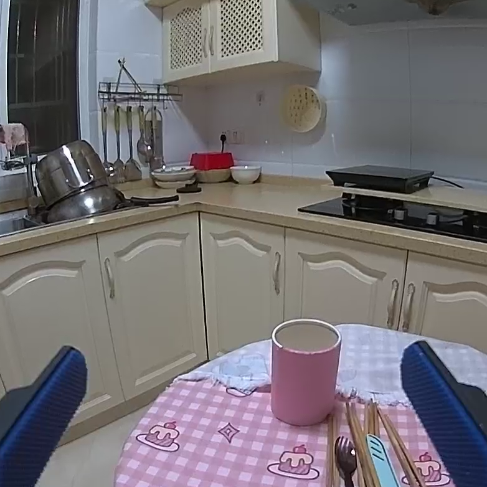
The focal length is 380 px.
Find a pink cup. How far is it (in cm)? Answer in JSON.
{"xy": [313, 394], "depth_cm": 41.5}
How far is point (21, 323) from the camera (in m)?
1.006
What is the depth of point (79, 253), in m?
1.136
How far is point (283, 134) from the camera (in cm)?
182.7
